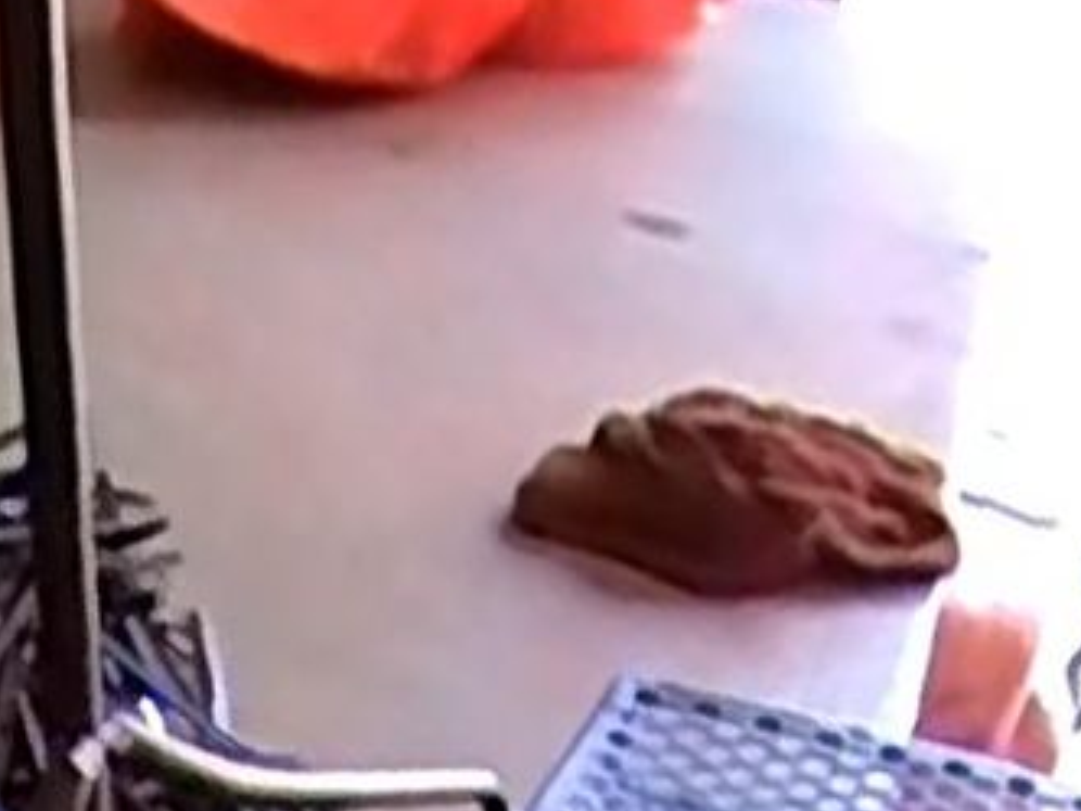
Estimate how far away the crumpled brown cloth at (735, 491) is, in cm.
92.4
